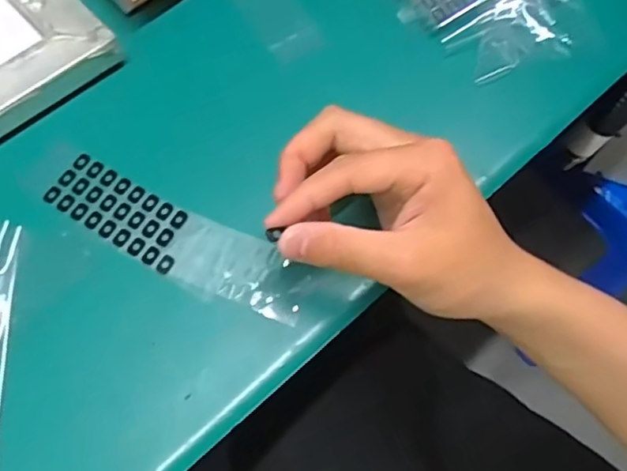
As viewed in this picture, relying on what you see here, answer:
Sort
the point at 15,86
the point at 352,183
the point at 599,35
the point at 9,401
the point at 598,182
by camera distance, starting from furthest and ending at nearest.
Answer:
the point at 598,182
the point at 599,35
the point at 15,86
the point at 9,401
the point at 352,183

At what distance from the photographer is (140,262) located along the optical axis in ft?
1.114

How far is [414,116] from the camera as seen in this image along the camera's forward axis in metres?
0.387

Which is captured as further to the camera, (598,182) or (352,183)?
(598,182)

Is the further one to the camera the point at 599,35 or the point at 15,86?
the point at 599,35

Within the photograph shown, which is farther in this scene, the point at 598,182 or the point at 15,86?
the point at 598,182

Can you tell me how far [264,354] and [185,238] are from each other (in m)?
0.082

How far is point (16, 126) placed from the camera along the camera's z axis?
366 mm

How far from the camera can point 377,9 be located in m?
0.407

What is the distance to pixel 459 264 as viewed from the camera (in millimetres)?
280

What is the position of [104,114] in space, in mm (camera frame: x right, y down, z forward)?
(-134, -78, 380)

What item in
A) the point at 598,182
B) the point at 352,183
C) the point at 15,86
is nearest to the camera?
the point at 352,183

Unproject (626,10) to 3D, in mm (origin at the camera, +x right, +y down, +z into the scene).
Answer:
(219, -157, 414)

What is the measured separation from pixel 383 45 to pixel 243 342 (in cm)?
21.7

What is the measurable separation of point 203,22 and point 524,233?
0.573 metres

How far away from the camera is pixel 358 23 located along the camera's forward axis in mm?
404

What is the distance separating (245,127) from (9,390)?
0.675 ft

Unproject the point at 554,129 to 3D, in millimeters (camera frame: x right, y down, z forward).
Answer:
(153, -68, 377)

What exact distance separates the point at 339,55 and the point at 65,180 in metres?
0.193

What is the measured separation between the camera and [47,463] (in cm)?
29.9

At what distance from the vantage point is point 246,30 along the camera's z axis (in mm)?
410

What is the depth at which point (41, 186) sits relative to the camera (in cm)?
35.7

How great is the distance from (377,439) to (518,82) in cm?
26.1
